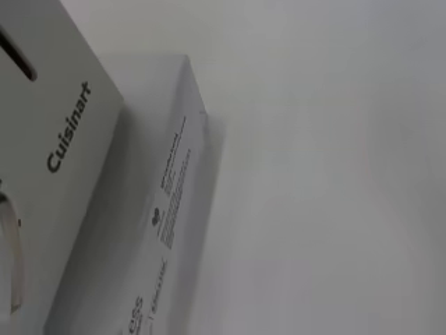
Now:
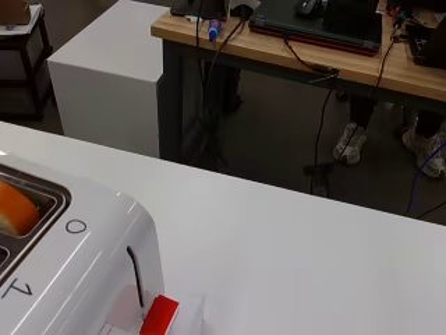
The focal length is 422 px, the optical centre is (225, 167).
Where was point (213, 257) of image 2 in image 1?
[220, 44]
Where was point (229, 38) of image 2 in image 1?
out of view
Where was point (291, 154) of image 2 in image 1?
out of view
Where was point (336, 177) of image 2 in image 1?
out of view
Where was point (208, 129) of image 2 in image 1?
out of view
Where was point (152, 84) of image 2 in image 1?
out of view
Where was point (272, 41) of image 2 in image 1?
out of view
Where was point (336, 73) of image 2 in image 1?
out of view
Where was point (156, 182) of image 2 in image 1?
out of view
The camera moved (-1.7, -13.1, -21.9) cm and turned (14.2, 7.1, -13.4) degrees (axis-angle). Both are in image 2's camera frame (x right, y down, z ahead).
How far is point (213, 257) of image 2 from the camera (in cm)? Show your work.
In image 1: (220, 44)
Lens distortion: small
With the camera's turn undone = (220, 44) rotated by (-14.2, -7.1, 13.4) degrees = (185, 147)
Parallax in y = 147 - 257 = -110 px
Pixels from centre = 147 - 167 = -20 px
Depth = (focal length · move down - pixels from centre · move ahead) / parallax = (422 · (-13.1) - (-20) · (-21.9)) / (-110) = (-5528.2 - 438) / (-110) = -5966.2 / (-110) = 54.2 cm
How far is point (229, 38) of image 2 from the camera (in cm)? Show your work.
In image 1: out of view, so can't triangulate
Estimated depth ≈ 110.0 cm
